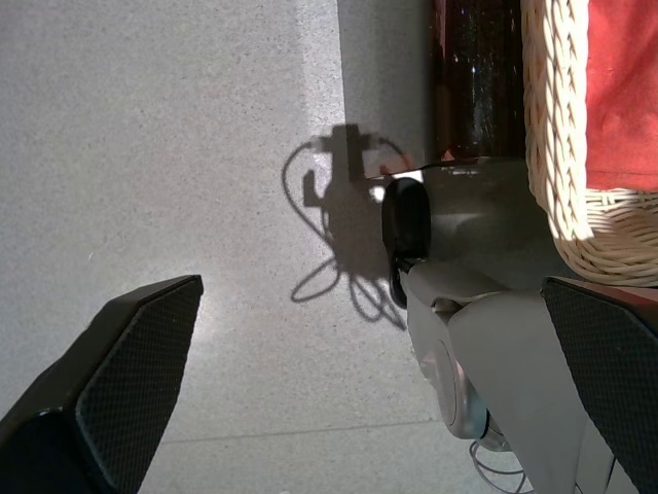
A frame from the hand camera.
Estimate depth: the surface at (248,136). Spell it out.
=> Six hundred four millimetres.
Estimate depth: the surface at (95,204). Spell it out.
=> Six hundred fifty-one millimetres.
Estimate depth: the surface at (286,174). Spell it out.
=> Six hundred four millimetres.
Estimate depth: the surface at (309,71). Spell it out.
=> Five hundred eighty-two millimetres.
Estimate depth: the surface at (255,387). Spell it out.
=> Six hundred fifty-three millimetres.
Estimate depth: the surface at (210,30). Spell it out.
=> Five hundred ninety-six millimetres.
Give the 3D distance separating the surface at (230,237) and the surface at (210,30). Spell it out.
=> Three hundred eleven millimetres.
